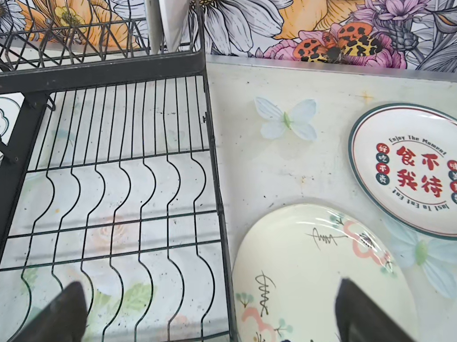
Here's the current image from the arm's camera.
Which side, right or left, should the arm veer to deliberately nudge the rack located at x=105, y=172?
Left.

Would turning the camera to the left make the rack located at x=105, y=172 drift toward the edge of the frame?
No.

